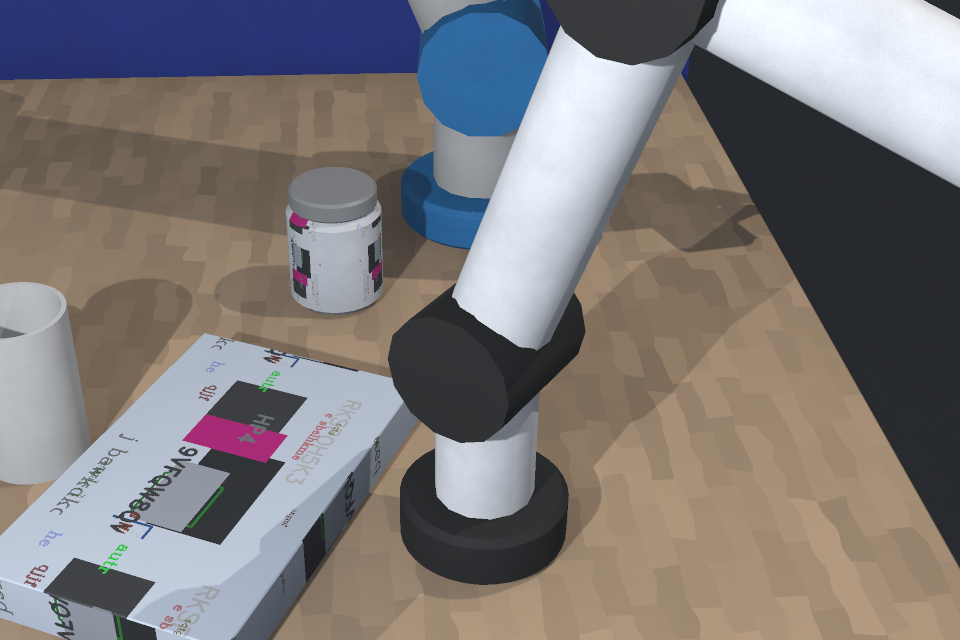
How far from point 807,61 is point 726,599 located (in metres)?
0.346

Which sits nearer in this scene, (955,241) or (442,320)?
(442,320)

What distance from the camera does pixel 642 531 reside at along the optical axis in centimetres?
80.1

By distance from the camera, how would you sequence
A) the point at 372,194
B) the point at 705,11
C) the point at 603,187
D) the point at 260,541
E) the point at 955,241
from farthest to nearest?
the point at 955,241
the point at 372,194
the point at 260,541
the point at 603,187
the point at 705,11

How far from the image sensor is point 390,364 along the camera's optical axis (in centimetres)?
71.3

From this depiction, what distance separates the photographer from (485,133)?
1034mm

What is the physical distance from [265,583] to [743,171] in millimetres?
2702

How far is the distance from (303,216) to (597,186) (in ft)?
1.264

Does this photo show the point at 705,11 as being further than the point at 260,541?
No

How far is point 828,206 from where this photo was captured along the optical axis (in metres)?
3.107

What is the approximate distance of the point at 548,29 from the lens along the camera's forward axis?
138.0 centimetres

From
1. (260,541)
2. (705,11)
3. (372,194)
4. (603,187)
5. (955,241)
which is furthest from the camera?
(955,241)

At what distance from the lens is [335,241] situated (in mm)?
954

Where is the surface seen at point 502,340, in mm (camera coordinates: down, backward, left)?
(11, -678, -12)

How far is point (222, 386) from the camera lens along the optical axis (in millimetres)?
861

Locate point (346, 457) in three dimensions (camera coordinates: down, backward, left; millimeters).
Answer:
(83, -802, 81)

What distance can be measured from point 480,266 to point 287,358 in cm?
26.4

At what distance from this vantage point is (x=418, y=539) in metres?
0.759

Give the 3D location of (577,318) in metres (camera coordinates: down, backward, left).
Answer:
(-0.001, -0.728, -0.054)

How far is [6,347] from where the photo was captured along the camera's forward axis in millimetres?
770

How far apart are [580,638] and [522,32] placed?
47.1 centimetres

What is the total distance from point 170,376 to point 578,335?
0.294m
